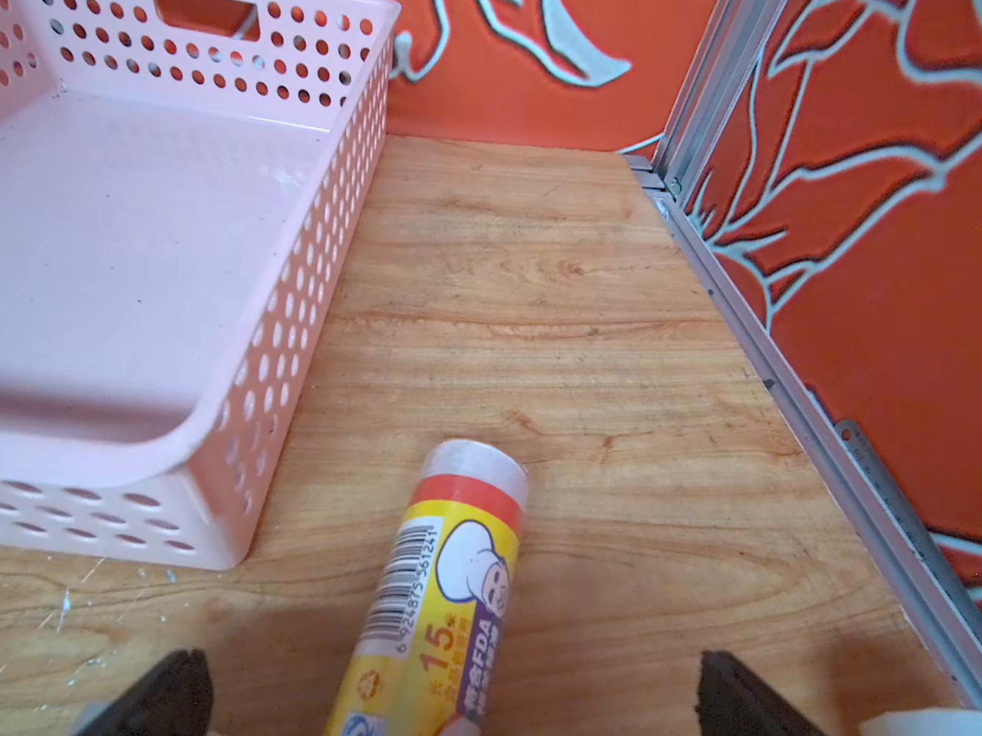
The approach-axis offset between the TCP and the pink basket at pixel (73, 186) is 250mm.
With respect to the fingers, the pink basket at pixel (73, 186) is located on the left.
